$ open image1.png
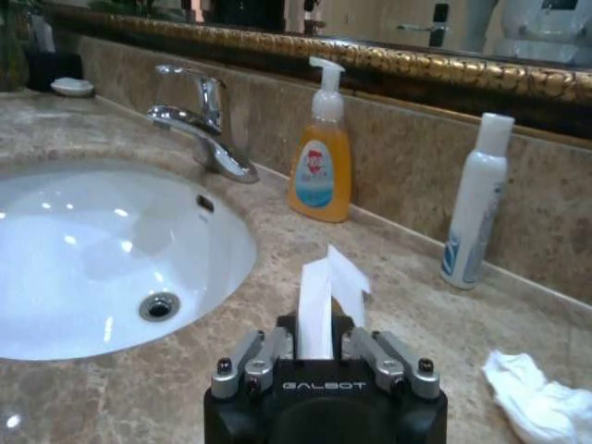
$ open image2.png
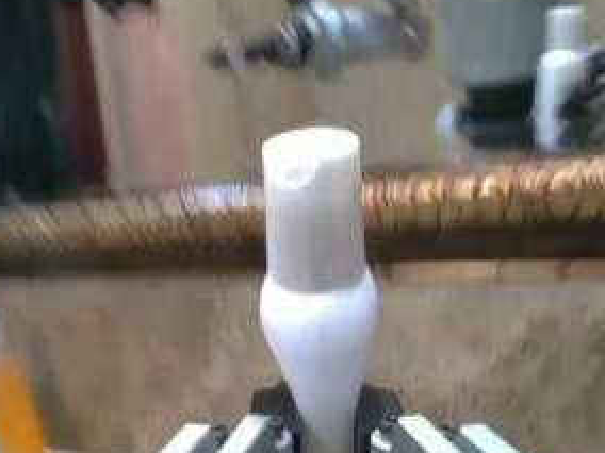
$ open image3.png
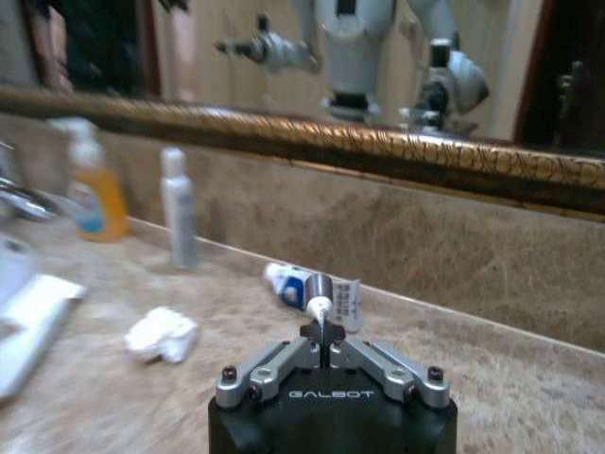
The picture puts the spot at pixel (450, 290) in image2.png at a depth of 42.5 cm.
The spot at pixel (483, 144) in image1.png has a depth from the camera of 29.6 cm.
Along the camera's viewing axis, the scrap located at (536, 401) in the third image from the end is 19.8 cm out.
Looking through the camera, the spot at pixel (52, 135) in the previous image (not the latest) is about 165.0 cm away.
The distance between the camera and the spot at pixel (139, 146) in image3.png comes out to 55.2 cm.
